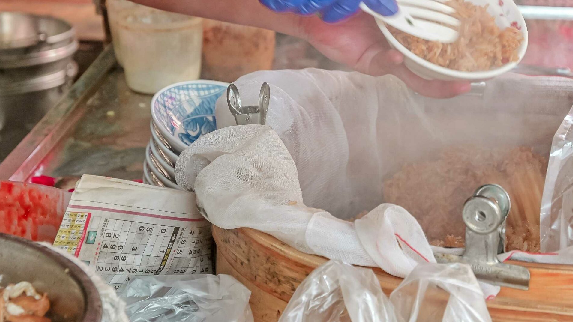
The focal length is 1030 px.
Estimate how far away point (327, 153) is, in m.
0.974
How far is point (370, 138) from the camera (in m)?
1.027
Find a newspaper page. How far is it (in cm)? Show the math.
Pixel: (134, 230)
Endpoints: (63, 217), (212, 243)
Apparent size = sqrt((212 - 63)**2 + (243 - 217)**2) = 151 px
Physical size ~ 12.4 cm
Depth = focal length * physical size / apparent size = 1030 * 12.4 / 151 = 84.6 cm
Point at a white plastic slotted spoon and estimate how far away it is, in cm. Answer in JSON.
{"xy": [410, 2], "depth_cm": 94.9}
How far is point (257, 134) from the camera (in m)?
0.852
